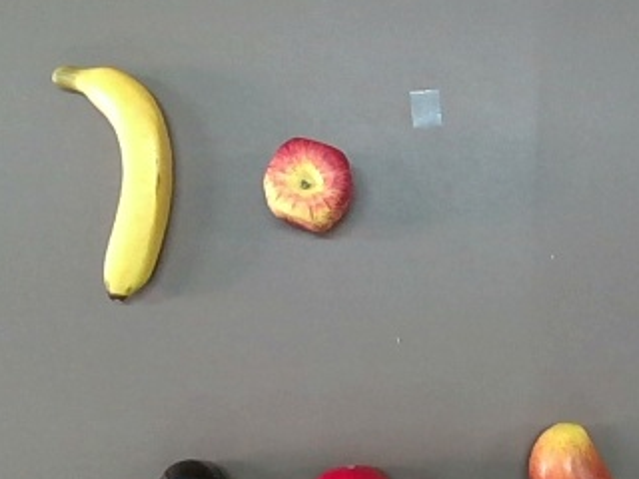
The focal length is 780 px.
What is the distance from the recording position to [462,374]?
0.636 m

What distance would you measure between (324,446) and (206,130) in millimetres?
280

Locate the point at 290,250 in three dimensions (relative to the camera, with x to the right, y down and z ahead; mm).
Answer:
(-22, 10, 658)

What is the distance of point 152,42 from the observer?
0.674 meters

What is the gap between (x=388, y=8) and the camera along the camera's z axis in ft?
2.119

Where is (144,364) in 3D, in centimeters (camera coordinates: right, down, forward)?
(-14.5, 10.7, 67.6)

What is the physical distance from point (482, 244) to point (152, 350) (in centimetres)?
29.1

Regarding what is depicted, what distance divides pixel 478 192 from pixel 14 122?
0.385 metres

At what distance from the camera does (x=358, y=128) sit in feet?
2.132

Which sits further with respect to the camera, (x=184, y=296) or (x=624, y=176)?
(x=184, y=296)

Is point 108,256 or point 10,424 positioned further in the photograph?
point 10,424

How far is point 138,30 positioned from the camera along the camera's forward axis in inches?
26.60

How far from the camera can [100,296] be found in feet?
2.236

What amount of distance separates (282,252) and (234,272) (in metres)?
0.044

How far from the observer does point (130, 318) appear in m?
0.678

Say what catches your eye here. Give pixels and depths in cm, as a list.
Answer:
- long yellow banana (140,180): 64.0 cm

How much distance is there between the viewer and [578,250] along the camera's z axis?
622 mm
